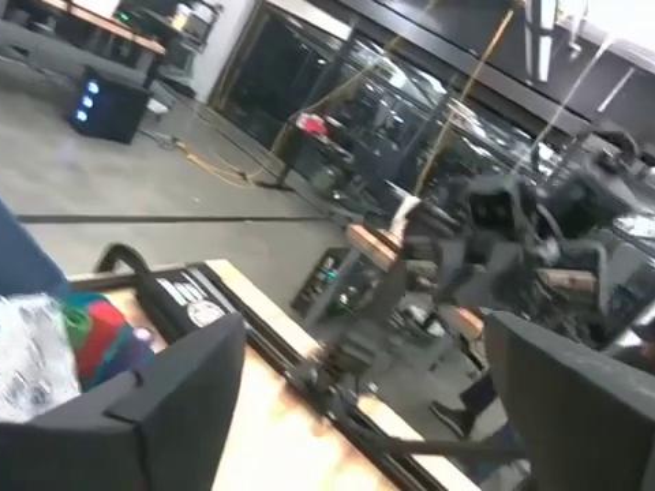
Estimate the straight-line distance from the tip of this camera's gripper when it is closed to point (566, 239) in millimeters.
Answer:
364

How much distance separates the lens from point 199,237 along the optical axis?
3.03 meters

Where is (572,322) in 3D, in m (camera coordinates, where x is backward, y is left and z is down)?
(-0.359, -0.202, 0.064)

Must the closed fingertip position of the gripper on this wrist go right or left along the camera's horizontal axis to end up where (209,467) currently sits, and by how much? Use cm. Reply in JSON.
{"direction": "left", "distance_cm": 3.3}

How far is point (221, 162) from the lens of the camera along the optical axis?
4.57m

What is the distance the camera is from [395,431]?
2.991 ft

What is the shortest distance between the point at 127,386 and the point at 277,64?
5.22 meters

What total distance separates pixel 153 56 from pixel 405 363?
3132 mm

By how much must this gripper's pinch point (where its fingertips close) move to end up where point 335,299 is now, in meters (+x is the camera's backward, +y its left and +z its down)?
(-2.199, -0.028, 0.261)

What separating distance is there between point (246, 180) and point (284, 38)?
5.342 ft

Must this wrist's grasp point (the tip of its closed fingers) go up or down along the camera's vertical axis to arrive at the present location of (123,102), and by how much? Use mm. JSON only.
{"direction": "up", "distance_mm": 1143}

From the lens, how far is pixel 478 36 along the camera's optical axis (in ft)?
13.36

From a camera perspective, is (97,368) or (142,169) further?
(142,169)

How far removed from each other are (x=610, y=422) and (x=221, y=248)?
10.260 feet

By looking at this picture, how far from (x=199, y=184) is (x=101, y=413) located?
3944 millimetres

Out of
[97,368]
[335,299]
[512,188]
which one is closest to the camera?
[512,188]

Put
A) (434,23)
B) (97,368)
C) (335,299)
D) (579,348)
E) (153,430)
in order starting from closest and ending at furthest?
1. (153,430)
2. (579,348)
3. (97,368)
4. (335,299)
5. (434,23)

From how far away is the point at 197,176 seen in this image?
12.869 feet

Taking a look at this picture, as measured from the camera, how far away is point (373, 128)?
4422mm

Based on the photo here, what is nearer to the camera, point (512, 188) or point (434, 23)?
point (512, 188)

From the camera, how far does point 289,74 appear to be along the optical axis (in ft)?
15.72

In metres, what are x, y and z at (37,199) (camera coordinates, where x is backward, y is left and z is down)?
(-2.366, 1.554, -0.245)

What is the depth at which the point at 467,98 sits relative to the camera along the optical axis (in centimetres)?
411.0

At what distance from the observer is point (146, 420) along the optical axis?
0.194 feet

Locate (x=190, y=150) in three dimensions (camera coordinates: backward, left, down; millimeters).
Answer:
(-4368, 1350, -933)

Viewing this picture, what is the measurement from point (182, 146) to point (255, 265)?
184.4cm

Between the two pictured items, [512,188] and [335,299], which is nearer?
[512,188]
